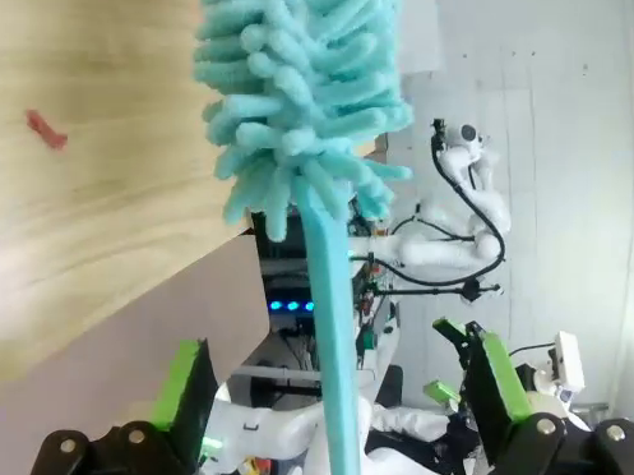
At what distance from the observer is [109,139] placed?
0.192m

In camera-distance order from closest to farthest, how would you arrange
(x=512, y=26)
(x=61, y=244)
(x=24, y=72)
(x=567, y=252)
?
(x=24, y=72)
(x=61, y=244)
(x=512, y=26)
(x=567, y=252)

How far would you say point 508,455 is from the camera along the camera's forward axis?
85 millimetres

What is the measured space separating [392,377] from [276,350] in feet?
2.487

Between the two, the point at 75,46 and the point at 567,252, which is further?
the point at 567,252

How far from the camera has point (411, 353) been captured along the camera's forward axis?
3.659 m

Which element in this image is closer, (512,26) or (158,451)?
(158,451)

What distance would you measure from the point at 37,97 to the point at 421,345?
3700 mm

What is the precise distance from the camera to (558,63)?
107.33 inches

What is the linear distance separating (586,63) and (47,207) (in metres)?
3.369

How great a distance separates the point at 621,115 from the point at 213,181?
3.313m

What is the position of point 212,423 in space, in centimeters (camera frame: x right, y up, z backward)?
(-23.7, -41.7, -96.9)

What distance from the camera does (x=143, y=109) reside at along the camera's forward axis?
0.702 feet

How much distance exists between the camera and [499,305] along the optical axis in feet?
11.221

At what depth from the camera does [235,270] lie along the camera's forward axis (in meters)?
0.955

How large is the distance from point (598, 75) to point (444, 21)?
116.1cm

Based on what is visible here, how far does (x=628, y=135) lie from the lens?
2667 mm

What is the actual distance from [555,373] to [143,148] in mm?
479

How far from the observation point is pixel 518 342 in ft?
11.363

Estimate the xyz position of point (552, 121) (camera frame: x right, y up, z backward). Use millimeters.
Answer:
(1633, 796, -2861)

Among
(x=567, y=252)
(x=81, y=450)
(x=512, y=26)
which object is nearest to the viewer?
(x=81, y=450)

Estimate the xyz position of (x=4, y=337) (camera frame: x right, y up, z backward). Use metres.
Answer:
(-0.111, -0.036, -0.136)

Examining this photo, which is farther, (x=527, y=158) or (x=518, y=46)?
(x=527, y=158)
